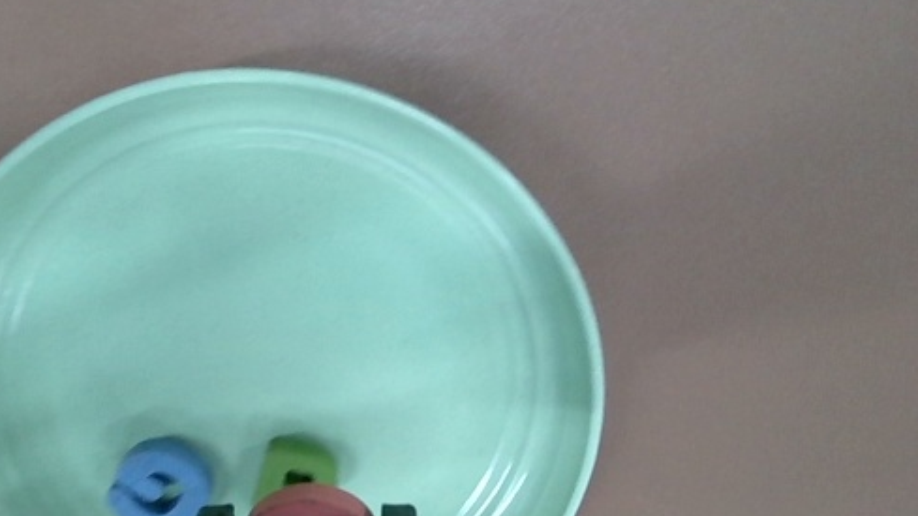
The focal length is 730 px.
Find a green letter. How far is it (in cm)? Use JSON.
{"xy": [295, 464], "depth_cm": 22.7}
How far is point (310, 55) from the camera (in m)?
0.203
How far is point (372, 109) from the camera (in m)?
0.186
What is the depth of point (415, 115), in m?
0.181
